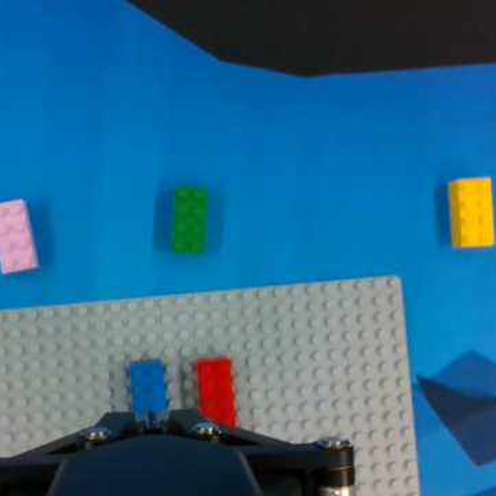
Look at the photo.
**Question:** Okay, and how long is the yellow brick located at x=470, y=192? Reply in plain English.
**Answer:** 32 mm.

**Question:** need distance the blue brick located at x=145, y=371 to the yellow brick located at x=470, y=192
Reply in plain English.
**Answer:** They're about 173 mm apart.

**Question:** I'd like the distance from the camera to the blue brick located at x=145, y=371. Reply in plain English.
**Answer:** Approximately 283 mm.

